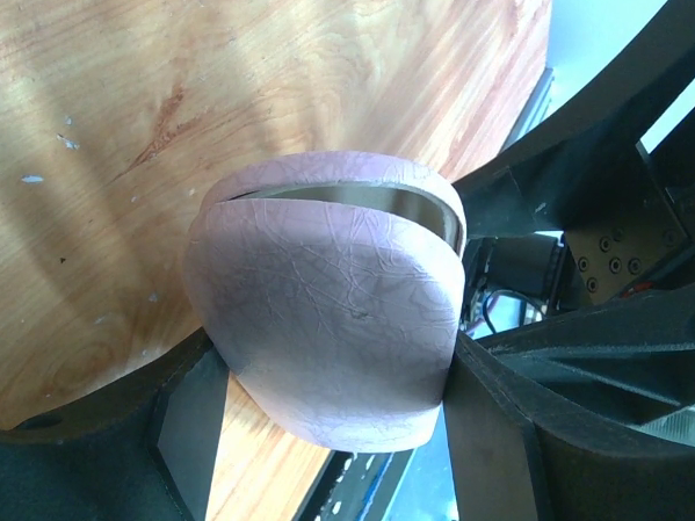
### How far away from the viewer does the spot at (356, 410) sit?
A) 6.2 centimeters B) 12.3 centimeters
B

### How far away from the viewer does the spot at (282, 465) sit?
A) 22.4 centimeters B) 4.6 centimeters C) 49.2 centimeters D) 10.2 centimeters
A

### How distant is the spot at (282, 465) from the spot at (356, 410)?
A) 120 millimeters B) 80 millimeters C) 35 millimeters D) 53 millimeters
A

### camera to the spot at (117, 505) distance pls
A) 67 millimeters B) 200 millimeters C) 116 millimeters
A

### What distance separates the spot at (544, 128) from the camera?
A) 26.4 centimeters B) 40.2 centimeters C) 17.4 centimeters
C

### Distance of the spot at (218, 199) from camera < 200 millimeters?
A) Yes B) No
A

